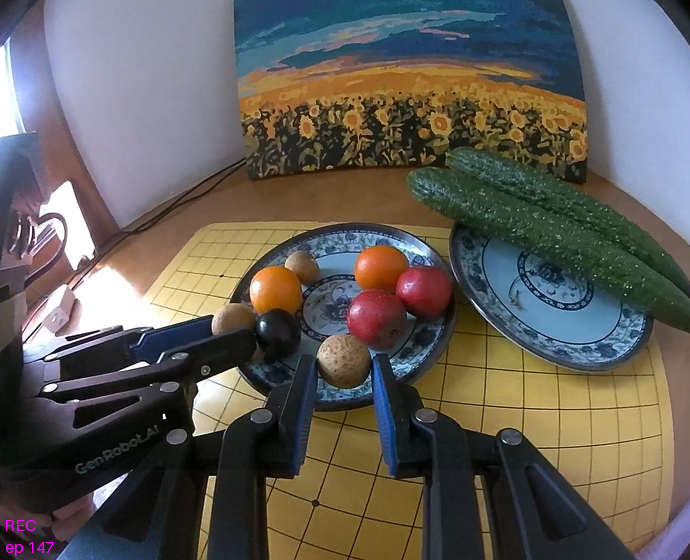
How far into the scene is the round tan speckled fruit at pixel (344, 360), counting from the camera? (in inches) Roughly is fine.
around 4 inches
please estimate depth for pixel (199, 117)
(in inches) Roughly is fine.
around 15 inches
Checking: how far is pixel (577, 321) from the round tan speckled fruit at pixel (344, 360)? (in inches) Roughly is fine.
around 6 inches
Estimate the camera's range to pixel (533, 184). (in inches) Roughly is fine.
around 7 inches
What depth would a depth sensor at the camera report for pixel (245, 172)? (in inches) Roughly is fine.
around 17 inches
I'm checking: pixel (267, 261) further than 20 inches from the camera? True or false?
false
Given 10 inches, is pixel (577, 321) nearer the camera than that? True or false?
true
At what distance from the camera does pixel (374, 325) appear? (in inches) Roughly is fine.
around 5 inches
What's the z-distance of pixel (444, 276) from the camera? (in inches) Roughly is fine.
around 6 inches
